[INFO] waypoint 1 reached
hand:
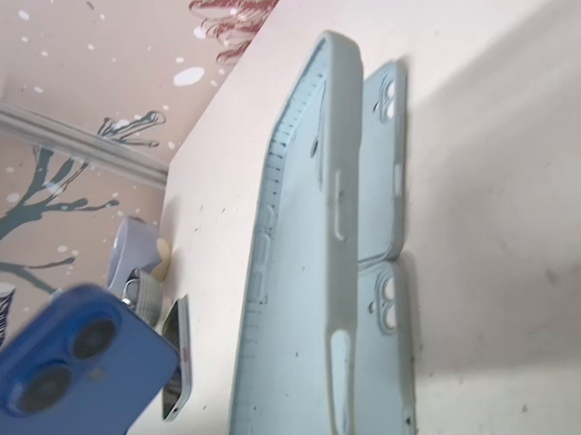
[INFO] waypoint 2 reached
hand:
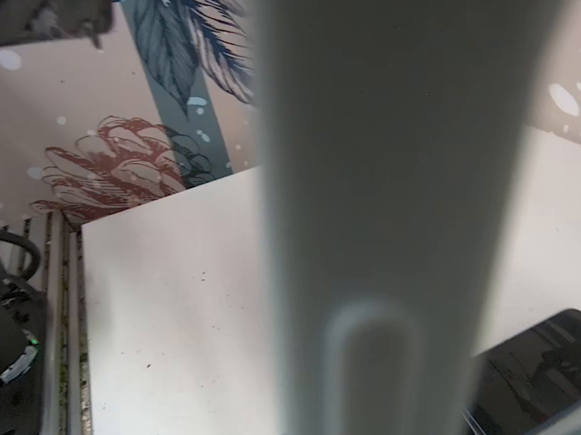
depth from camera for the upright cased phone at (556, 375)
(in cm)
28.2 cm
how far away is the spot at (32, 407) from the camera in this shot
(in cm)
36.7 cm
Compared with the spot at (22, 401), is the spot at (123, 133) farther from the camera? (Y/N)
Y
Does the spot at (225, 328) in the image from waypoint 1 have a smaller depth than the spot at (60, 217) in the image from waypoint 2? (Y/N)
Y
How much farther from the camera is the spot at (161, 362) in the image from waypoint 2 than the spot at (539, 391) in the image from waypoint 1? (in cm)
23.2 cm
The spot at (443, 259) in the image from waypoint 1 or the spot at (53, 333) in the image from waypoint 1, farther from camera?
The spot at (443, 259) in the image from waypoint 1
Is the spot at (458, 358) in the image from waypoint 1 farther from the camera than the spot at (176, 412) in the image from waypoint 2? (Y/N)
N
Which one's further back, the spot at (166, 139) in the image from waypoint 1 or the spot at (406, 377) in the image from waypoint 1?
The spot at (166, 139) in the image from waypoint 1
